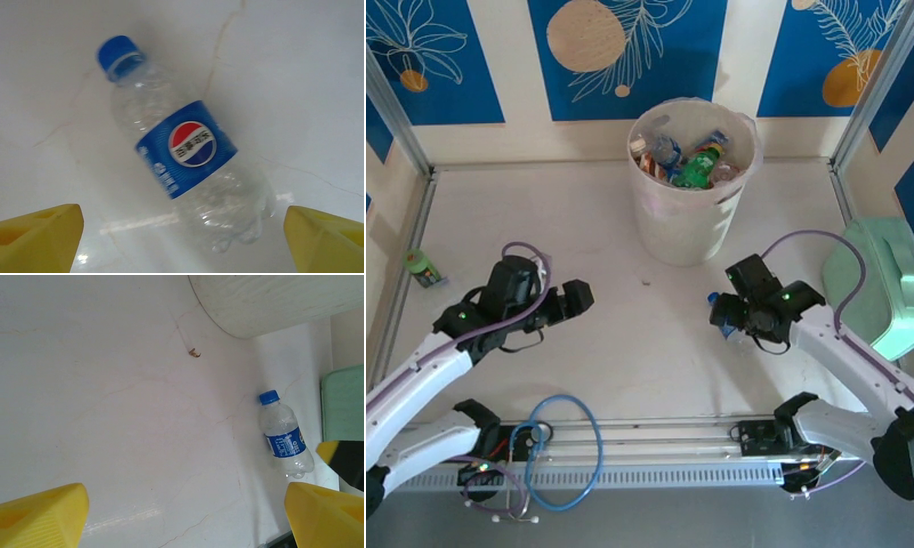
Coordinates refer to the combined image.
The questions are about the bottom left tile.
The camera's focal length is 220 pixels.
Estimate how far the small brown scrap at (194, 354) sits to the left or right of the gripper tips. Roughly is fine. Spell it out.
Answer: Right by fourteen millimetres.
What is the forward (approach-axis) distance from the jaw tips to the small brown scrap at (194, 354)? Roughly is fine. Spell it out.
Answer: Two hundred fifty-one millimetres.
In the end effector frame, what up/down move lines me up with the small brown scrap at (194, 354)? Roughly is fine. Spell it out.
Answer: Up by seven millimetres.
